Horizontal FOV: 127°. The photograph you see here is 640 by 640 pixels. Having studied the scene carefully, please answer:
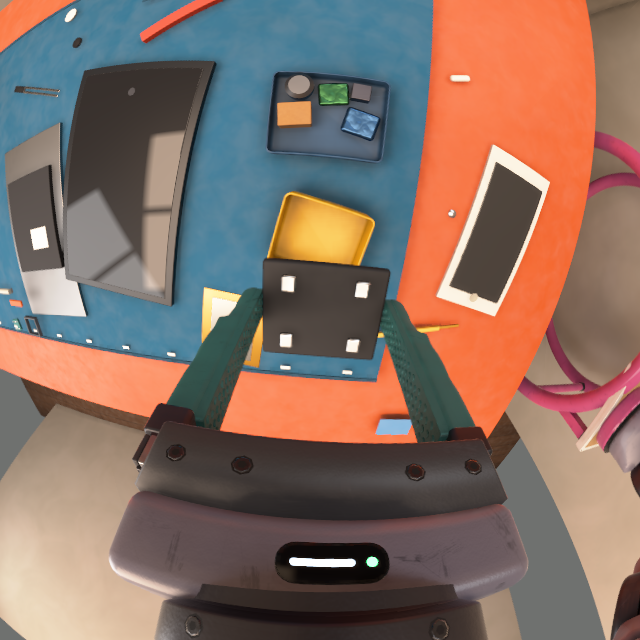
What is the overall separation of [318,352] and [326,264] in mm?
56

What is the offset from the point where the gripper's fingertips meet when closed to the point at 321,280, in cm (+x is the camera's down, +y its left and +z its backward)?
(-1.3, 0.1, 1.4)

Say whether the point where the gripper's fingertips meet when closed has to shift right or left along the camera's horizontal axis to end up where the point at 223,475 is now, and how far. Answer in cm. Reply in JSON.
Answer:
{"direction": "left", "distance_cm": 2.1}

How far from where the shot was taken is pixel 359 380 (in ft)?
2.003

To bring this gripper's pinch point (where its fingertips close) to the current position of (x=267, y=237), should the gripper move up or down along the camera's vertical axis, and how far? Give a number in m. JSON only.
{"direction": "up", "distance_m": 0.132}

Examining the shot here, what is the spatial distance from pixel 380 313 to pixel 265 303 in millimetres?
66

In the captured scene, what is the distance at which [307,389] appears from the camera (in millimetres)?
652

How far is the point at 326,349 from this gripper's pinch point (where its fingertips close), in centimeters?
2.7

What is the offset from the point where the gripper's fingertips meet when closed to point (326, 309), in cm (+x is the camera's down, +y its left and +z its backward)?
(0.2, -0.2, 0.6)

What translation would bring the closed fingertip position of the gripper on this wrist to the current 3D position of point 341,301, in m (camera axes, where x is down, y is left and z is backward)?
(-0.002, -0.010, 0.008)

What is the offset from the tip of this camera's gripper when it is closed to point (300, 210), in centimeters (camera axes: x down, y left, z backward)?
(-17.1, 3.4, -27.9)

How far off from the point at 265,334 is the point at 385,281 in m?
0.077

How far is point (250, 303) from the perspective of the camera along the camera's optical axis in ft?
0.472

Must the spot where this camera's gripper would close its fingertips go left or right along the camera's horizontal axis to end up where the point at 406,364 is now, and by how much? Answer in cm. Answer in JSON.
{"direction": "right", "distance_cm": 3.4}

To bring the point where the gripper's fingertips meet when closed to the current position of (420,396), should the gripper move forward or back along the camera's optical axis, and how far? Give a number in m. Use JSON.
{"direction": "back", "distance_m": 0.070}

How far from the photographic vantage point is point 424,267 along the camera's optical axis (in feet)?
1.681

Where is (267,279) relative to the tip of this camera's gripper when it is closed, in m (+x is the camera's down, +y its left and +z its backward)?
(-0.014, 0.030, 0.014)

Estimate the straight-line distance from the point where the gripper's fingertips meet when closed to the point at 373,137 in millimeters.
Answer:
355

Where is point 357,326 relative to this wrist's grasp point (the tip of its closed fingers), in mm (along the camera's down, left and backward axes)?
(12, -20, 1)

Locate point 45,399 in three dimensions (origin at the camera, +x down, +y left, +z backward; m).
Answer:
(0.782, 2.700, -1.839)
